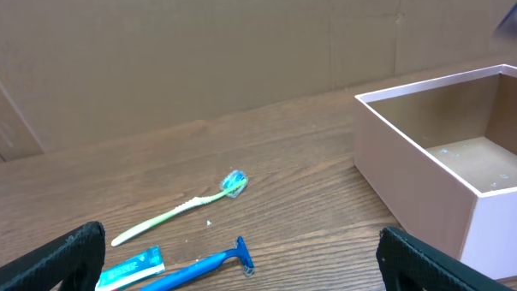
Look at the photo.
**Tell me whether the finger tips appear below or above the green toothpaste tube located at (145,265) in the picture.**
above

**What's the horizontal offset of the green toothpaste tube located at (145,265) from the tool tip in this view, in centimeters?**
10.6 cm to the left

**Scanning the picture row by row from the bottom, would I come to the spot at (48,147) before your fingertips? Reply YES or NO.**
NO

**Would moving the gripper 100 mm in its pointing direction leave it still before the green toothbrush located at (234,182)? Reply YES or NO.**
YES

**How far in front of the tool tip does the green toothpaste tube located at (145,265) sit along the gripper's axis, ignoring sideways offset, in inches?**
5.3 in

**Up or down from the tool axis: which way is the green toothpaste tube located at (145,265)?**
down

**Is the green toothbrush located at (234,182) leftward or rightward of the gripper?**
left

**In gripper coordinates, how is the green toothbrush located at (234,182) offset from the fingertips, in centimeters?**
1.3 cm to the left / 15.4 cm down / 24.9 cm forward

